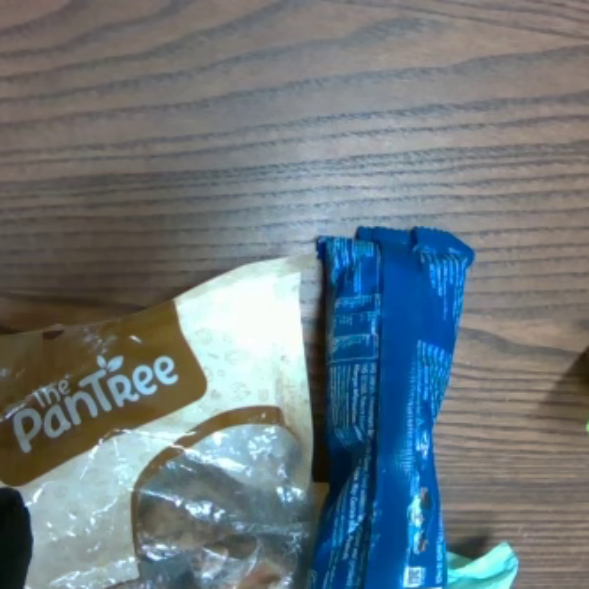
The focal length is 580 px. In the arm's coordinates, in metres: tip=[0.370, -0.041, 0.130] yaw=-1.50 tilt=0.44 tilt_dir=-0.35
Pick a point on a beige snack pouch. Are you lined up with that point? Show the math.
Beige snack pouch: pixel (131, 416)
Spot straight below the gripper: (262, 399)
Offset right in the picture ≈ -0.042 m
Offset up in the picture ≈ -0.003 m
Picture right, in the arm's axes = (cos(yaw), sin(yaw)) = (cos(-1.50), sin(-1.50)) = (0.071, -0.997)
Picture up, in the arm's axes = (-sin(yaw), cos(yaw)) = (0.997, 0.071)
Move = offset right · picture right + offset up · picture up = -0.042 · (0.071, -0.997) + (-0.003) · (0.997, 0.071) = (-0.006, 0.042) m
Goal = tip + move = (0.370, -0.041) + (-0.006, 0.042) = (0.364, 0.001) m
Length of the move = √((-0.006)² + 0.042²) = 0.042 m
Lined up (within 0.02 m)? 0.042 ≥ 0.02, so no
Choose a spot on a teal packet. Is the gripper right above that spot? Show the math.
Teal packet: pixel (481, 577)
Spot straight below the gripper: (262, 399)
Offset right in the picture ≈ 0.092 m
Offset up in the picture ≈ -0.079 m
Picture right, in the arm's axes = (cos(yaw), sin(yaw)) = (cos(-1.50), sin(-1.50)) = (0.071, -0.997)
Picture up, in the arm's axes = (-sin(yaw), cos(yaw)) = (0.997, 0.071)
Move = offset right · picture right + offset up · picture up = 0.092 · (0.071, -0.997) + (-0.079) · (0.997, 0.071) = (-0.072, -0.097) m
Goal = tip + move = (0.370, -0.041) + (-0.072, -0.097) = (0.298, -0.138) m
Length of the move = √((-0.072)² + (-0.097)²) = 0.121 m
Lined up (within 0.02 m)? 0.121 ≥ 0.02, so no
